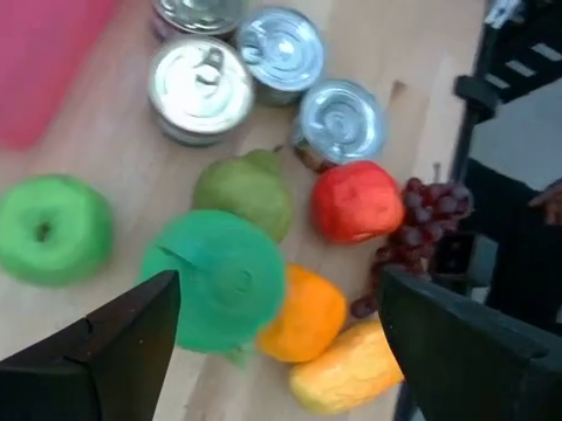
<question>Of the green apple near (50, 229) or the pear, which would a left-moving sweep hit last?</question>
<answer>the green apple</answer>
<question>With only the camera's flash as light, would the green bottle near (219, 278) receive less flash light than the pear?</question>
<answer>no</answer>
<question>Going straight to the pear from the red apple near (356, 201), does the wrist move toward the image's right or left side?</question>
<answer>left</answer>
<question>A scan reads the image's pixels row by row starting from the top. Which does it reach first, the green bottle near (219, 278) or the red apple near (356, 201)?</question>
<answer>the red apple</answer>
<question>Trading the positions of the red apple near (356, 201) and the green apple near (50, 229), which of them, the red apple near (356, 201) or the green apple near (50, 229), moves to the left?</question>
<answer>the red apple</answer>
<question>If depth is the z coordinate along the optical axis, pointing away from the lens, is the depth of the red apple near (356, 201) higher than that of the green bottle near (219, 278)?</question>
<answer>yes</answer>
